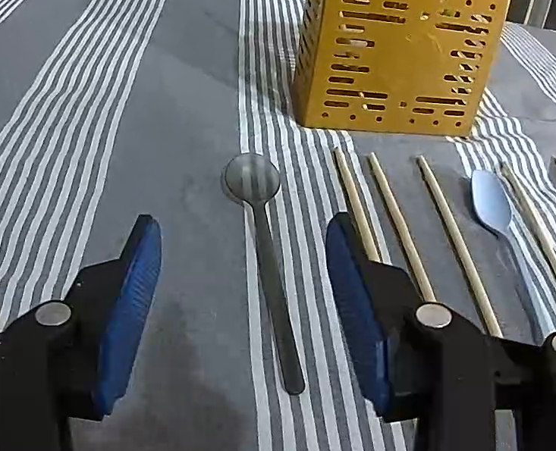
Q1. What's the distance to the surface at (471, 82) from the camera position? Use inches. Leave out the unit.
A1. 13.6

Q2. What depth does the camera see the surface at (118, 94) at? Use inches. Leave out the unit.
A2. 13.8

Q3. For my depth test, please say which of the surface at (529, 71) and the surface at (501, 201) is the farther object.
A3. surface at (529, 71)

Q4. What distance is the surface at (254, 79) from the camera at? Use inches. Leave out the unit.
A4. 15.9

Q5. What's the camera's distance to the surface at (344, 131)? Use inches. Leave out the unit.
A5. 14.3

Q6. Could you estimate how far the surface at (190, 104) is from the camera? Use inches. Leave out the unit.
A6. 14.1

